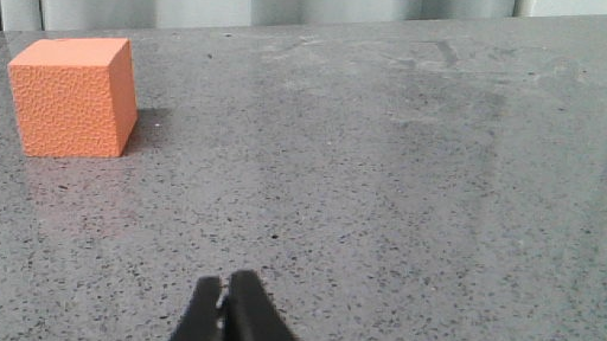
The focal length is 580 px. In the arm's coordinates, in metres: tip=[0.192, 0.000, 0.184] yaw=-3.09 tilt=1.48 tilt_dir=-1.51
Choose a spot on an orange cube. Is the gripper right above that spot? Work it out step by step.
Orange cube: pixel (72, 97)
Where the gripper would land: below the image
Gap right in the image: about -0.097 m
Gap up in the image: about 0.234 m
Image right, in the arm's axes = (cos(yaw), sin(yaw)) = (cos(-3.09), sin(-3.09)) = (-0.999, -0.052)
Image up, in the arm's axes = (-sin(yaw), cos(yaw)) = (0.052, -0.999)
Move = gap right * image right + gap up * image up = -0.097 * (-0.999, -0.052) + 0.234 * (0.052, -0.999) = (0.109, -0.229) m
Target = tip + move = (0.192, 0.000) + (0.109, -0.229) = (0.301, -0.229) m
Distance to move = sqrt(0.109^2 + (-0.229)^2) = 0.254 m
Lined up (within 0.02 m)? 0.254 >= 0.02, so no
